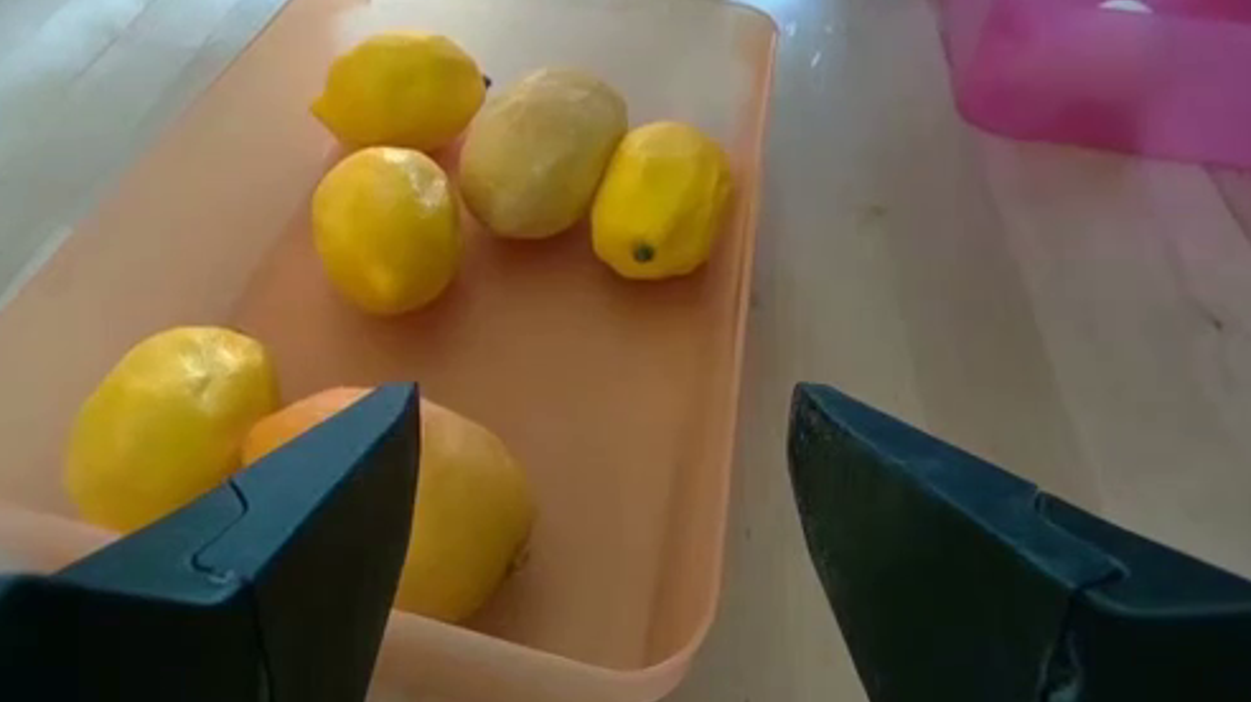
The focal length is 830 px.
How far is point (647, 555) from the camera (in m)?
0.230
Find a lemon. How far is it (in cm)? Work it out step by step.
Pixel: (382, 197)
Edges: (386, 148), (386, 314)
Span in the image = 314 - 148 = 166 px
Physical span ≈ 5.7 cm
Depth = focal length * physical span / span in the image = 830 * 5.7 / 166 = 28.5 cm
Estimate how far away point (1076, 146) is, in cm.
35.7
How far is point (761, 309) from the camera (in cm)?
29.5
